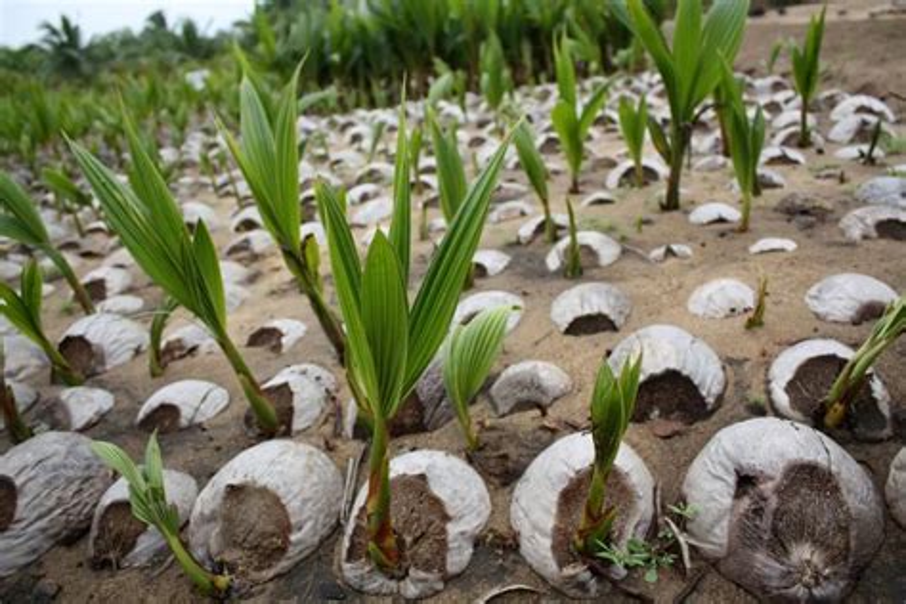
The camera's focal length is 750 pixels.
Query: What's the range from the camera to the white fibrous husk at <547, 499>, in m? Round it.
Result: 0.98
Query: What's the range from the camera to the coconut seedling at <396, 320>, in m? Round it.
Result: 0.82
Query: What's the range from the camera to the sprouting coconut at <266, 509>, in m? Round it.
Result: 1.03
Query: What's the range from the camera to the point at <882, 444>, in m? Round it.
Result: 1.01
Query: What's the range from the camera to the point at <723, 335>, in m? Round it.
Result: 1.25
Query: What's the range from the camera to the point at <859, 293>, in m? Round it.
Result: 1.22
